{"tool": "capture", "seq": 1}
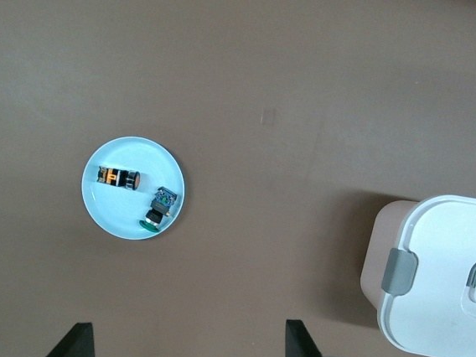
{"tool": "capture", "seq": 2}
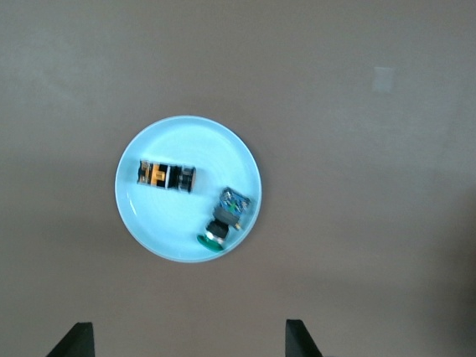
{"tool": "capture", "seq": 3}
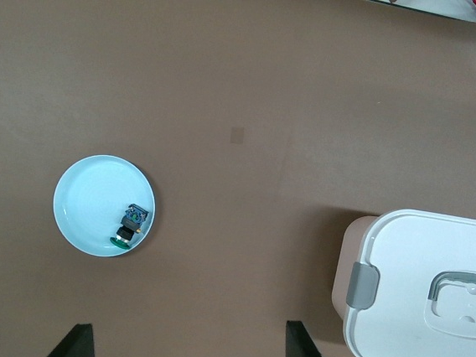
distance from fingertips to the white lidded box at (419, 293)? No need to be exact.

About 42 centimeters

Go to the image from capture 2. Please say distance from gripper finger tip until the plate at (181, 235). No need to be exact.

About 28 centimeters

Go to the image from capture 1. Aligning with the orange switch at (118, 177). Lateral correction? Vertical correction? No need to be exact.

Left by 15 centimeters / up by 7 centimeters

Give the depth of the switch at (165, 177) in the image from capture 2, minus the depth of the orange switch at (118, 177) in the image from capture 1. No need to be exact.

-17 centimeters

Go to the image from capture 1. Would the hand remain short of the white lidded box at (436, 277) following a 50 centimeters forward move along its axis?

No

